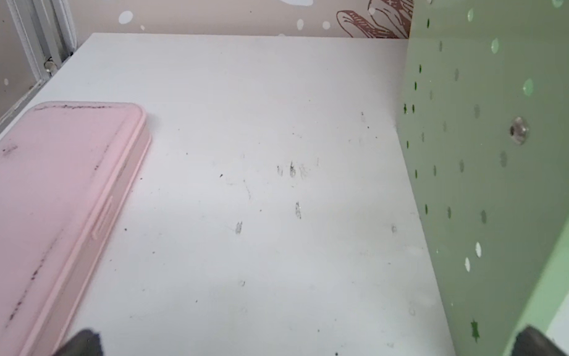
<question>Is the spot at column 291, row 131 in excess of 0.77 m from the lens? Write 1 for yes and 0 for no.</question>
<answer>0</answer>
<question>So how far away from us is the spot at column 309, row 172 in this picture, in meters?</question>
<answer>From the lens, the spot at column 309, row 172 is about 0.308 m away.</answer>
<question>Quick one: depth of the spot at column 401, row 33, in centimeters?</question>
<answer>The distance between the lens and the spot at column 401, row 33 is 47.9 cm.</answer>
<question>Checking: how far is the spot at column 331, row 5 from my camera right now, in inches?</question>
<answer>The z-distance from the camera to the spot at column 331, row 5 is 18.2 in.</answer>
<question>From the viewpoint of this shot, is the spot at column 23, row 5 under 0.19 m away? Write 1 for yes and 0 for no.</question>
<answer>0</answer>
